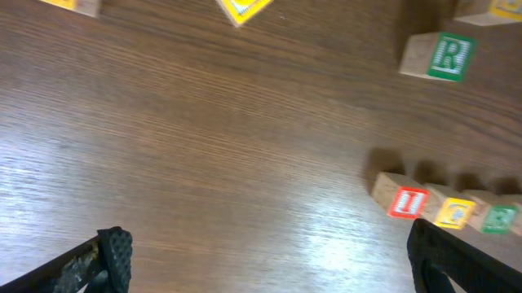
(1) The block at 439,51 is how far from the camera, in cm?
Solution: 18.6 cm
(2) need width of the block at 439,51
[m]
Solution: 0.031 m
